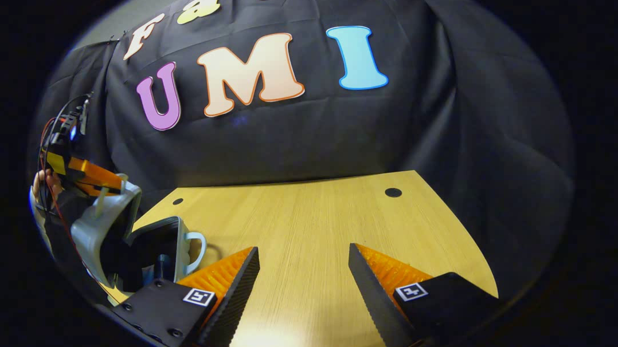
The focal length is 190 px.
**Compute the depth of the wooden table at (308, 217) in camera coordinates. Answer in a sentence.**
From where the picture was taken, the wooden table at (308, 217) is about 48.2 cm away.

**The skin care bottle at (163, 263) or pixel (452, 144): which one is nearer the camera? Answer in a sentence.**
Between the skin care bottle at (163, 263) and pixel (452, 144), the one more in the foreground is the skin care bottle at (163, 263).

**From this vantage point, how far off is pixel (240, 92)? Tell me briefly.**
Looking through the camera, pixel (240, 92) is about 51.8 cm away.

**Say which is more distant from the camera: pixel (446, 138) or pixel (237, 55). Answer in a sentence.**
Between pixel (237, 55) and pixel (446, 138), the one that lies farther from the camera is pixel (446, 138).

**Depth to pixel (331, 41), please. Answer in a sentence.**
From the viewpoint of this photo, pixel (331, 41) is 45.0 cm away.

